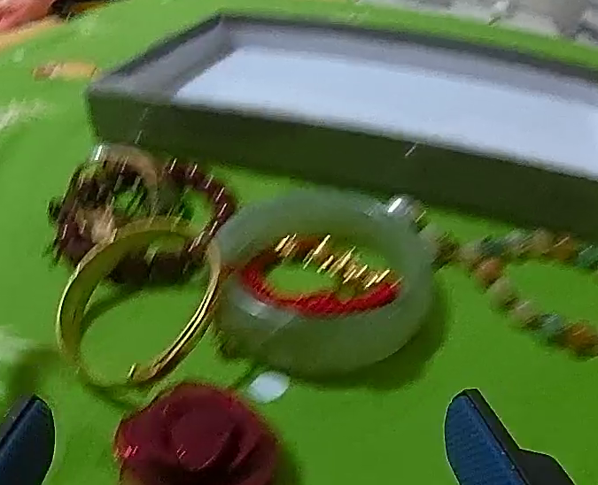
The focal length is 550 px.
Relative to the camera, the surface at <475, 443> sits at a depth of 100 millimeters.
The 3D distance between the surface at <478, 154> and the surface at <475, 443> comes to 146 millimeters.
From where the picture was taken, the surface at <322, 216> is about 210 millimeters away.
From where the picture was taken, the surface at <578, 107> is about 340 millimeters away.
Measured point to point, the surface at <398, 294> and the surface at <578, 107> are 269 millimeters apart.
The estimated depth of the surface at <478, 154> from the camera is 218 millimeters.
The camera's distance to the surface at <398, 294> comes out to 162 millimeters.
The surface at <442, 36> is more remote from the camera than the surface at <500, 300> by 166 millimeters.
